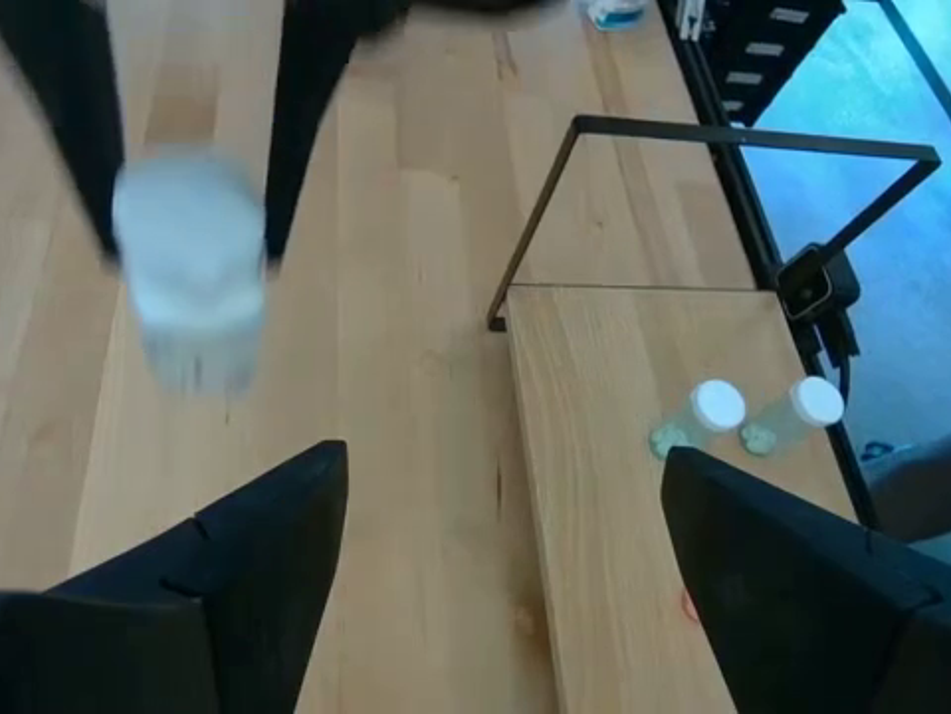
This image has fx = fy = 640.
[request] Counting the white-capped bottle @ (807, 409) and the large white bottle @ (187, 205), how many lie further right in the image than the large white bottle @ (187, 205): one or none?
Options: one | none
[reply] one
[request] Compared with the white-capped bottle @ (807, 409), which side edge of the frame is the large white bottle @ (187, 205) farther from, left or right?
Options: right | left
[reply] right
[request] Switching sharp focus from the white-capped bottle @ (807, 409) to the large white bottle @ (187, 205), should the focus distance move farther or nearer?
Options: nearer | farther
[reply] nearer
